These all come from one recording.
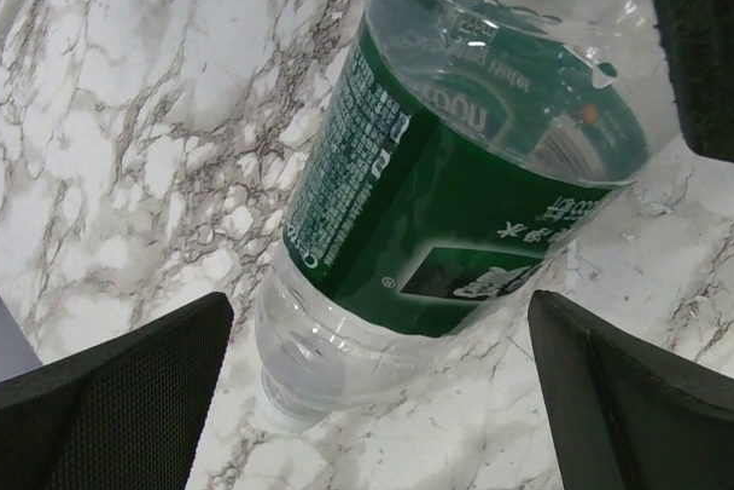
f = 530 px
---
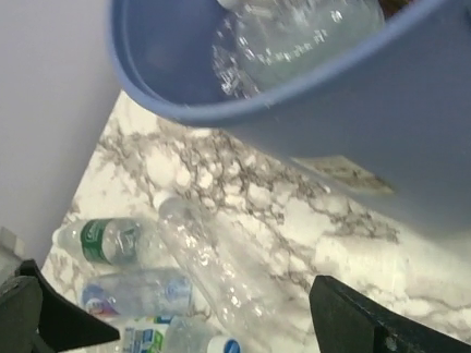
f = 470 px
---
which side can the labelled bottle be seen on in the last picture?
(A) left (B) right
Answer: A
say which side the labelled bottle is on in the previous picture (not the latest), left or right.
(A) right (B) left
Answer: A
